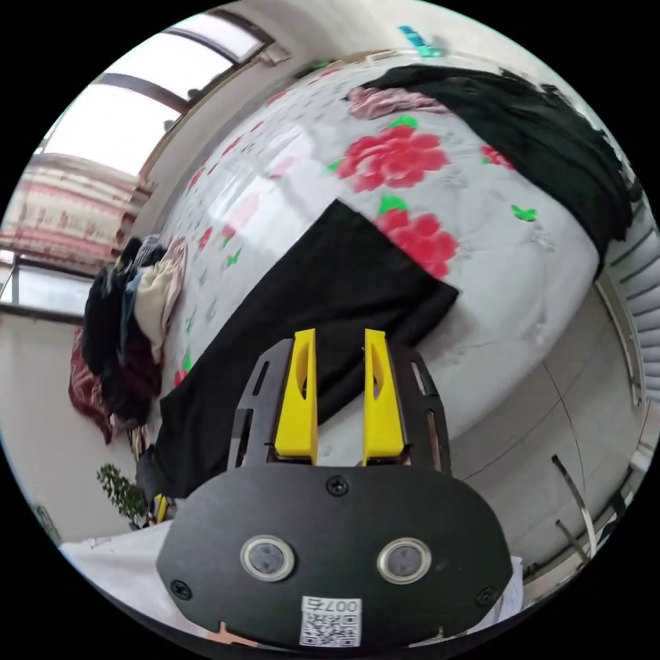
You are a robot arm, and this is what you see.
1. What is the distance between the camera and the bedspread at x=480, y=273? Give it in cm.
19.6 cm
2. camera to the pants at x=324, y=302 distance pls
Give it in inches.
11.5 in
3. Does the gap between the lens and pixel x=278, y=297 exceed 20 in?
No
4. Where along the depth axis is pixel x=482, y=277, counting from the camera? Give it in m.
0.195 m
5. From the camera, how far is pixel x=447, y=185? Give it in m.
0.218 m
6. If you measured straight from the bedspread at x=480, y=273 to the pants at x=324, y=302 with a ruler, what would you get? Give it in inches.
8.9 in
